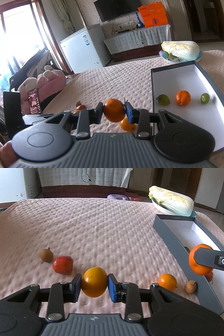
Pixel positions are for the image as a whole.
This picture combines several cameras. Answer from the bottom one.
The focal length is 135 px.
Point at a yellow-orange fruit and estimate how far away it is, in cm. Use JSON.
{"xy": [94, 284], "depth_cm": 13.1}
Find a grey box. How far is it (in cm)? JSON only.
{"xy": [178, 242], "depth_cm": 25.2}
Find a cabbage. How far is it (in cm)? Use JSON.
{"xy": [172, 202], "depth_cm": 42.7}
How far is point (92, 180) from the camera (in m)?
1.586
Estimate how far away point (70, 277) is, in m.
0.223
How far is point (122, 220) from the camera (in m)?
0.384
